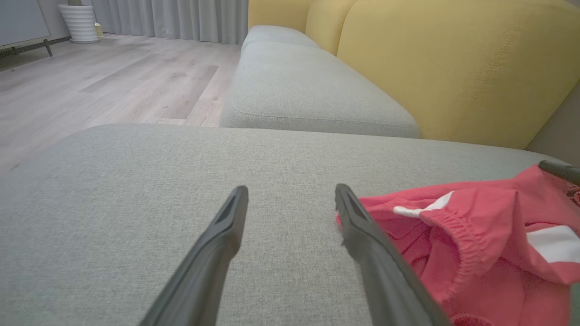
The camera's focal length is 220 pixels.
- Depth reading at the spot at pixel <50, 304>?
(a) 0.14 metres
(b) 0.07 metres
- (a) 0.14 metres
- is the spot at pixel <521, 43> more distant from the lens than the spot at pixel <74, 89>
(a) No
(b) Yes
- (a) No
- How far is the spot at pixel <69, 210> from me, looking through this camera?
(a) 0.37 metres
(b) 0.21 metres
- (b) 0.21 metres
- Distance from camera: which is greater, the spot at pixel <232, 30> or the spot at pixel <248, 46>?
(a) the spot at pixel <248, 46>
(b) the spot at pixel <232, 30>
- (b) the spot at pixel <232, 30>
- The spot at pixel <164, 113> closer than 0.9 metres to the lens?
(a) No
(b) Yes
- (a) No
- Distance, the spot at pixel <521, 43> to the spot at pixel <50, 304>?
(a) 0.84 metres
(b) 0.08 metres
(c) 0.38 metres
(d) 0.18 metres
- (a) 0.84 metres
